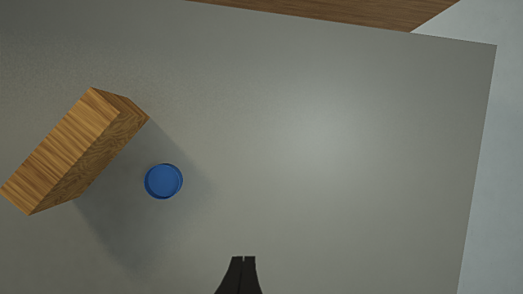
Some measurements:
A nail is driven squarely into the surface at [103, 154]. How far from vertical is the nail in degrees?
90

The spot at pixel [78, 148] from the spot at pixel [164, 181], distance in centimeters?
16

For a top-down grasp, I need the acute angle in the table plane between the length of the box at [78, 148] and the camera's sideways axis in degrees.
48

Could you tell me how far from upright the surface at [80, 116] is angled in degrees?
90

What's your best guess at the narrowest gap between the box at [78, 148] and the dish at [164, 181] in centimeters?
7

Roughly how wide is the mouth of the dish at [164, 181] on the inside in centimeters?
6

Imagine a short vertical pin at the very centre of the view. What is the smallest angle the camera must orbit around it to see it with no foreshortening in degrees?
86

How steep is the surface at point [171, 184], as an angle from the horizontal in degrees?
0

